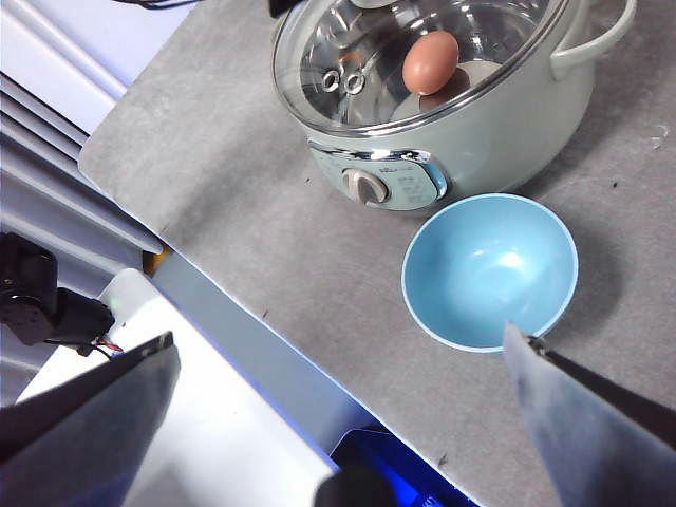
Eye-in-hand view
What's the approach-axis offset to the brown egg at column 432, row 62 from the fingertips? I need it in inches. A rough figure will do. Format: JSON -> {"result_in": 12}
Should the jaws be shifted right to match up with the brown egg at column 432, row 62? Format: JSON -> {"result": true}
